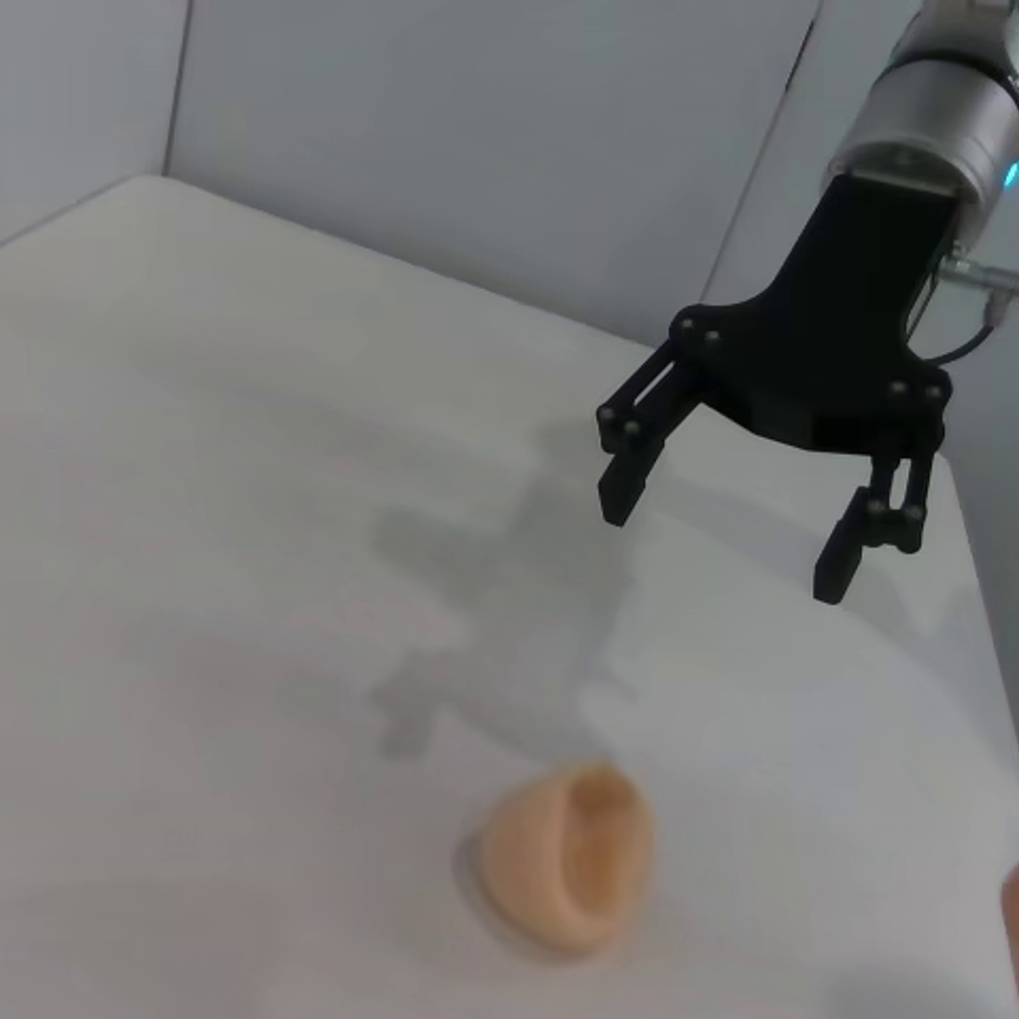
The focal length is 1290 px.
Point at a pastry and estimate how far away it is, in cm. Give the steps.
Pixel: (565, 856)
Edges: (491, 812), (645, 889)
Size in the image = √((645 - 491)² + (889 - 812)²) = 172 px
Actual size ≈ 5.7 cm
Depth = focal length × actual size / size in the image = 1290 × 5.7 / 172 = 42.8 cm
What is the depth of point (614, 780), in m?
0.455
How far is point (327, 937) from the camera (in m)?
0.404
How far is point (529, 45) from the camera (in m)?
0.804
